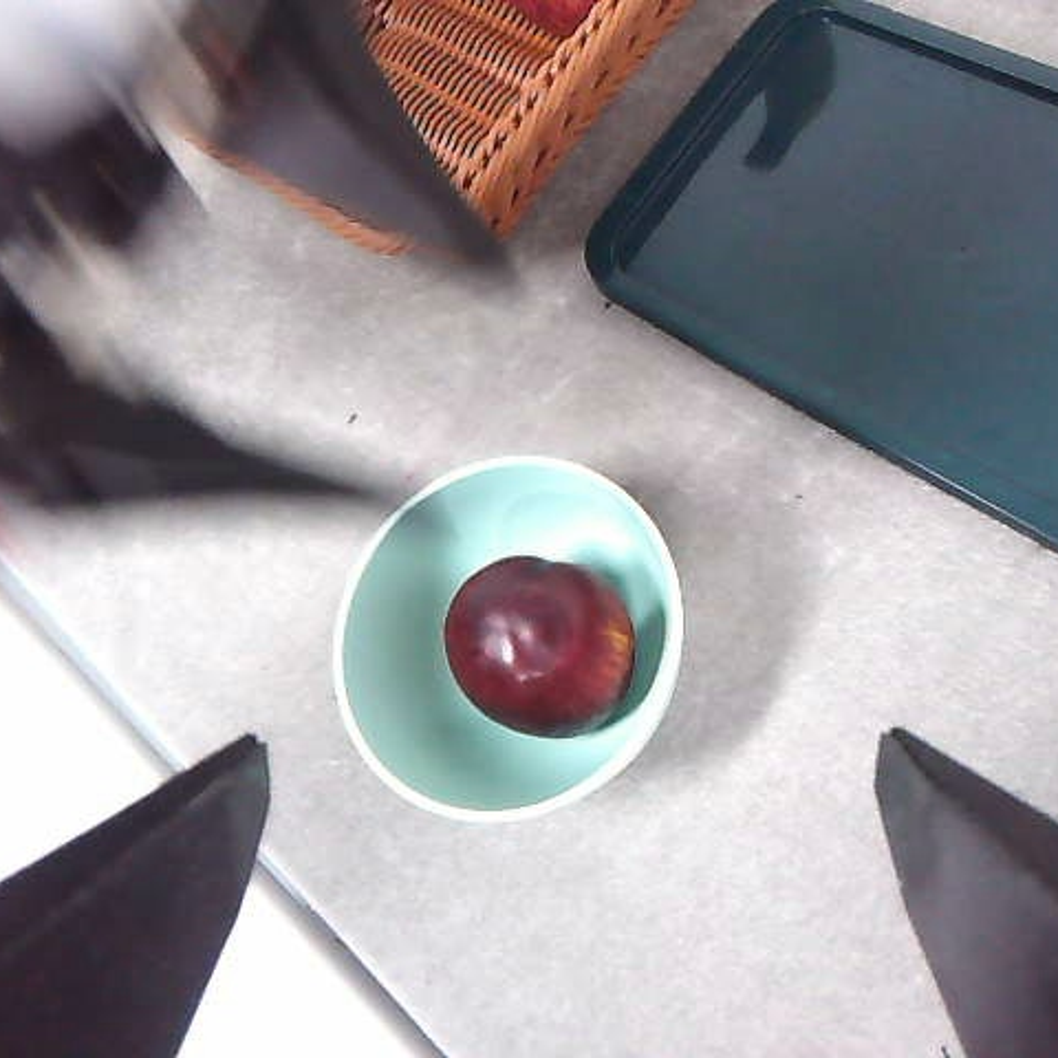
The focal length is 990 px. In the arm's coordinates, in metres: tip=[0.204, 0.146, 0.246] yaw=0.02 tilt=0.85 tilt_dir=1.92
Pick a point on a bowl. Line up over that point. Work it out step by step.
Bowl: pixel (391, 664)
Going straight down, the gripper lands at: (811, 896)
Gap right in the picture: about -0.131 m
Gap up in the picture: about 0.073 m
Picture right, in the arm's axes = (cos(yaw), sin(yaw)) = (cos(0.02), sin(0.02)) = (1.000, 0.020)
Picture up, in the arm's axes = (-sin(yaw), cos(yaw)) = (-0.020, 1.000)
Move = gap right * picture right + gap up * picture up = -0.131 * (1.000, 0.020) + 0.073 * (-0.020, 1.000) = (-0.132, 0.070) m
Goal = tip + move = (0.204, 0.146) + (-0.132, 0.070) = (0.072, 0.216) m
Length of the move = sqrt((-0.132)^2 + 0.070^2) = 0.149 m
Already lined up (within 0.02 m)? 0.149 >= 0.02, so no
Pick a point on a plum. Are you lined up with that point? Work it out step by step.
Plum: pixel (541, 644)
Going straight down, the gripper lands at: (811, 896)
Gap right in the picture: about -0.069 m
Gap up in the picture: about 0.069 m
Picture right, in the arm's axes = (cos(yaw), sin(yaw)) = (cos(0.02), sin(0.02)) = (1.000, 0.020)
Picture up, in the arm's axes = (-sin(yaw), cos(yaw)) = (-0.020, 1.000)
Move = gap right * picture right + gap up * picture up = -0.069 * (1.000, 0.020) + 0.069 * (-0.020, 1.000) = (-0.070, 0.068) m
Goal = tip + move = (0.204, 0.146) + (-0.070, 0.068) = (0.134, 0.214) m
Length of the move = sqrt((-0.070)^2 + 0.068^2) = 0.098 m
Lined up (within 0.02 m)? 0.098 >= 0.02, so no
